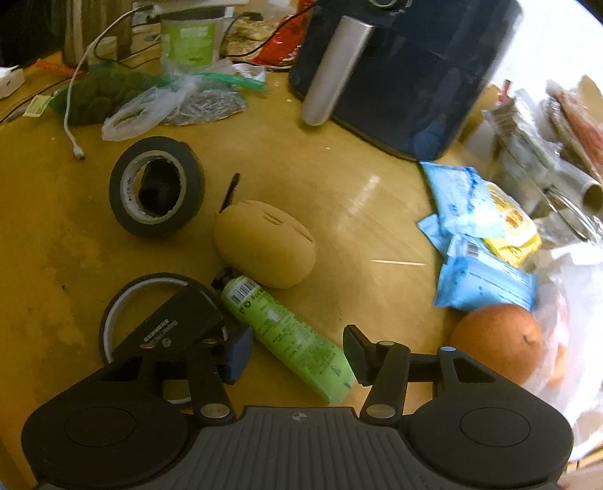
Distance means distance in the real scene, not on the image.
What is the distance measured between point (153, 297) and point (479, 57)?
0.386 m

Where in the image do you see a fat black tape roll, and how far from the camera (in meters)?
(157,192), 0.185 meters

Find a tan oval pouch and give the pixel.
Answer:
[263,248]

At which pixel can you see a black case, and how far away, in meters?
(169, 328), 0.146 meters

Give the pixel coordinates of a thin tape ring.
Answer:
[113,313]

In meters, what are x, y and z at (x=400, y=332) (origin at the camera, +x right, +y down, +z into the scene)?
(0.079, 0.054, 0.206)

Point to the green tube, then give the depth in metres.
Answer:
(287,330), 0.165 metres

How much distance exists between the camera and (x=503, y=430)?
0.137ft

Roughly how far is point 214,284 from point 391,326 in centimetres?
13.4

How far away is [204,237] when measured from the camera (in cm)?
20.8

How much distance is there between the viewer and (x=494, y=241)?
0.256 metres

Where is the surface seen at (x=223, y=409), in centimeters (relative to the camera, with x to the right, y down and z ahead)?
(-1.7, 3.3, 5.7)

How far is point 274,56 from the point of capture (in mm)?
405

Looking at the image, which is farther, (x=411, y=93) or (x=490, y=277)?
(x=411, y=93)

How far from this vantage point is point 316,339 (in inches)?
6.67

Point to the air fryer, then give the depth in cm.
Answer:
[407,74], 24.4 cm

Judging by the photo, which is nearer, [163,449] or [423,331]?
[163,449]

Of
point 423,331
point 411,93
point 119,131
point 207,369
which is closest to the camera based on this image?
point 207,369

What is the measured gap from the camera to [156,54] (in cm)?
38.3

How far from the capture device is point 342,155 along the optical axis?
12.21 inches

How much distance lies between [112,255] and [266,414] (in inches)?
7.34

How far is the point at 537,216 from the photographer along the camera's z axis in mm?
265

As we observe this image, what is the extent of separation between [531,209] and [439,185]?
137 millimetres
